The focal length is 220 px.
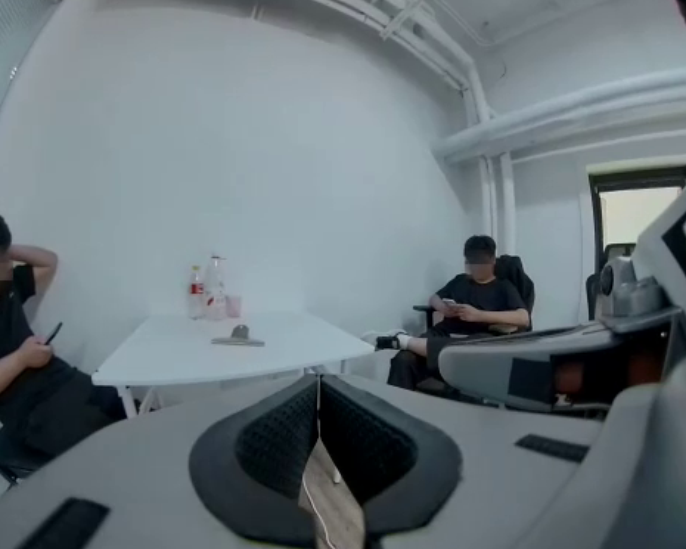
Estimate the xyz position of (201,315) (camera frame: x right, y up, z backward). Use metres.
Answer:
(-0.660, -0.197, -0.918)

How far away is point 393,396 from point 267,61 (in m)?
1.726

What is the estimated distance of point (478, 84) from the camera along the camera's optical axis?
140.6 centimetres

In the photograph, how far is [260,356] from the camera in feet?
2.047

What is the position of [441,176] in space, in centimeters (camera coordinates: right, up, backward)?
(94.1, 90.8, -192.8)

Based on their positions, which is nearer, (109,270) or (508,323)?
(109,270)

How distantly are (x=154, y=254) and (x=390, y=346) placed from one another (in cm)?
123.2

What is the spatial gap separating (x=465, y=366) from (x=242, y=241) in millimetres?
1111

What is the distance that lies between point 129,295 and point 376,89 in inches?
85.14

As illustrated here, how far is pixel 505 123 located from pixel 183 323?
2.366 meters

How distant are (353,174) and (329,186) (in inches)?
8.23

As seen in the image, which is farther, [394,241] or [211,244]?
[394,241]

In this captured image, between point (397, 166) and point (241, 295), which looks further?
point (397, 166)

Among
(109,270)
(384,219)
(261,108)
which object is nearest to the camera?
(109,270)

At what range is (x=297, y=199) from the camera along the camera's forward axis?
1191 mm

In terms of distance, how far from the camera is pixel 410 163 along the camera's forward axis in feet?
5.530

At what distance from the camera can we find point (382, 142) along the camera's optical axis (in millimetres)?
1513

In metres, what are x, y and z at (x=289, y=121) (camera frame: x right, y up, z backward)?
(-0.296, 0.903, -1.127)

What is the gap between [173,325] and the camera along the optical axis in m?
0.768

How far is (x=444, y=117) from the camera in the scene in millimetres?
1977

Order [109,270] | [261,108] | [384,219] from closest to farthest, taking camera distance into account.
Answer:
[109,270] → [261,108] → [384,219]

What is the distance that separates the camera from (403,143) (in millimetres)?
1636

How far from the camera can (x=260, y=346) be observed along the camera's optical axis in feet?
2.280
